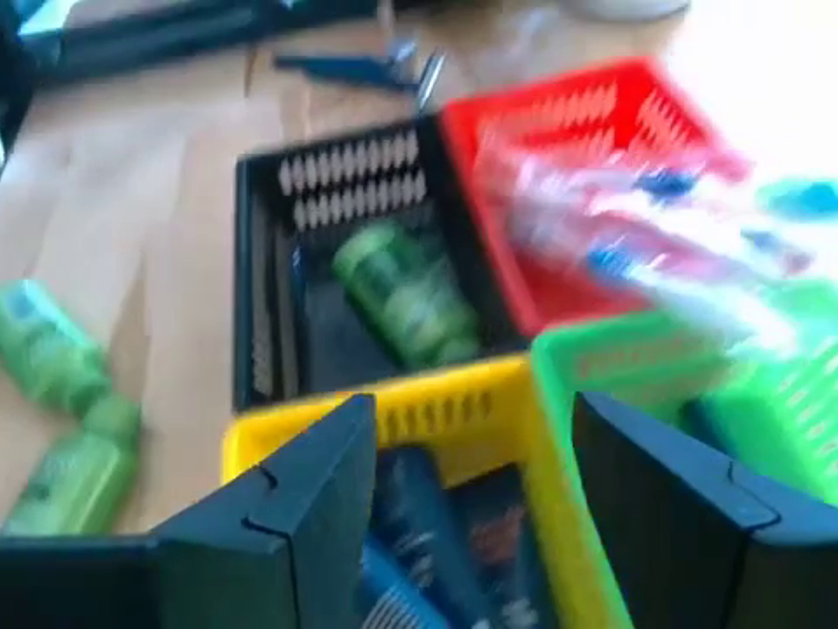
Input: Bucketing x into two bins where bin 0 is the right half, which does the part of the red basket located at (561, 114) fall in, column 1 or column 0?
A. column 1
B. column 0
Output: B
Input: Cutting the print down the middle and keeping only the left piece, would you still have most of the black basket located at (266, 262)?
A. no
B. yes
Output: B
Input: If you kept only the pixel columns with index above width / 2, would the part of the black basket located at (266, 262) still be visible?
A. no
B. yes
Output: A
